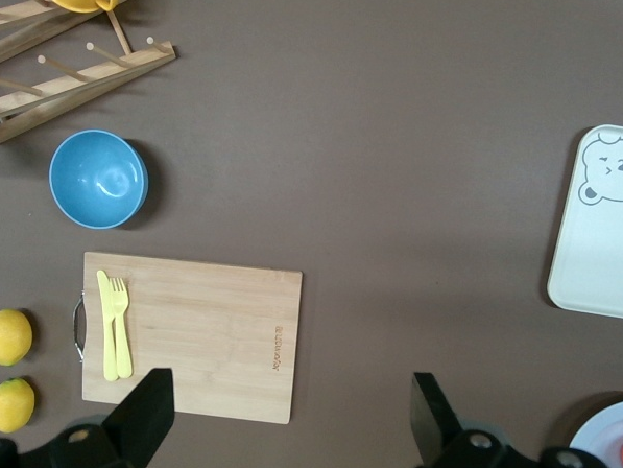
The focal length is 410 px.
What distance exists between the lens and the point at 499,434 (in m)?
0.60

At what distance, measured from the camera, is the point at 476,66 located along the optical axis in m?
0.56

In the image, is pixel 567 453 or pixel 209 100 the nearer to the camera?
pixel 567 453

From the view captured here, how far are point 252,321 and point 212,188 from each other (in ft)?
0.67

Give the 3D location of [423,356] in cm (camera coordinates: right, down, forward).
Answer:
(16.9, 18.6, 60.5)

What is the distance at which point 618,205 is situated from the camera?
0.57 m

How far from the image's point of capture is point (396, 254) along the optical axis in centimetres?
59.5

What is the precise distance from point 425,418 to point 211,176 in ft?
1.73

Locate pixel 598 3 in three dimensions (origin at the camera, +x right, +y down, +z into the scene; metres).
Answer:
(0.392, -0.315, 0.549)

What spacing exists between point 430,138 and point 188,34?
14.86 inches

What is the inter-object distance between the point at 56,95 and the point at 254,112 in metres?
0.27

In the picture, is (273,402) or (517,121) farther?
(273,402)

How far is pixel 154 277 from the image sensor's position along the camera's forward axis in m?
0.61

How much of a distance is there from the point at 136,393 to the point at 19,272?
638mm

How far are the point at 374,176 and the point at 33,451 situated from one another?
527 mm

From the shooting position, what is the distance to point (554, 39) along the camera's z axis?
0.56 metres

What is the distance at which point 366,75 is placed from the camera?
0.57 m

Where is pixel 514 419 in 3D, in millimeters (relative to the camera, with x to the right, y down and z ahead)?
(312, 284, 604)

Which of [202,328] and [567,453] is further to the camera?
[202,328]

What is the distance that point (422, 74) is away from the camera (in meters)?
0.57

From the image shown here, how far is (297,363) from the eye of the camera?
0.61 metres
